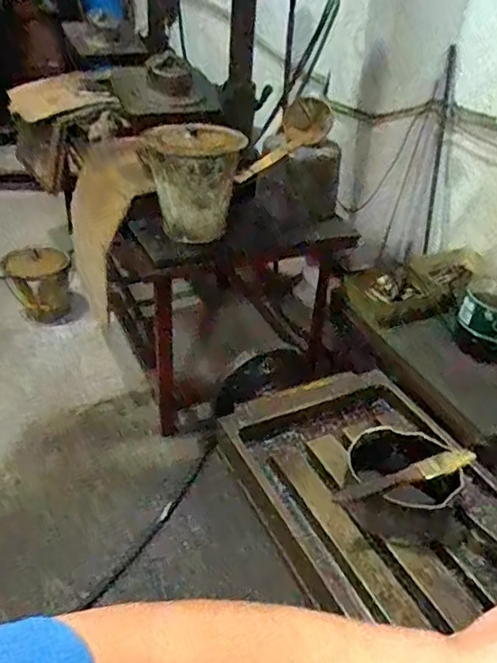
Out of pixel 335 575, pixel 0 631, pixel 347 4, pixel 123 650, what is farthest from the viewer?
pixel 347 4

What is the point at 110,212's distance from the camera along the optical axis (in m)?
1.822

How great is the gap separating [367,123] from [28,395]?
1.569 metres

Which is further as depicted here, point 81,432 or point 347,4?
point 347,4

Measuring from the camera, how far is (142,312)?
213.7cm

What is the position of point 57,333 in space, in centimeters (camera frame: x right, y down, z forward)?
(-73.5, 0.9, 219.2)

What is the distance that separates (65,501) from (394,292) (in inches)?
44.71

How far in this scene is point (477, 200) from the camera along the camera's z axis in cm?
201.3

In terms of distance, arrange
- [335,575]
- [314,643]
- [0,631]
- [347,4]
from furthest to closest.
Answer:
[347,4], [335,575], [314,643], [0,631]

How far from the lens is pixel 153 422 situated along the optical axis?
192.7cm

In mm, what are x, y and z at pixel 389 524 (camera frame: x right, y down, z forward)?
(137, 187, 553)

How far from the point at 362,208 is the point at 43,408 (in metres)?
1.376

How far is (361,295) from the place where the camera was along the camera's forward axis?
1.787 meters

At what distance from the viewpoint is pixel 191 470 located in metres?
1.697

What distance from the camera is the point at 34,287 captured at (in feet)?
7.076

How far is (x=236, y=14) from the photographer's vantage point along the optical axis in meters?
1.717

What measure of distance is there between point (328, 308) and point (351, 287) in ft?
0.335

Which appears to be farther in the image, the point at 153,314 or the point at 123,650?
the point at 153,314

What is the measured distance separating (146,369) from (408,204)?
1.185 m

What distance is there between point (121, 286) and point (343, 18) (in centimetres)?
127.4

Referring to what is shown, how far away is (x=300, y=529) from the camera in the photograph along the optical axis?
0.558 m

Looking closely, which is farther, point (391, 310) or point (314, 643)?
point (391, 310)

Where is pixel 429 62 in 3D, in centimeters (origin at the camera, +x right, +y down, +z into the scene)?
(62.7, -93.1, 199.5)
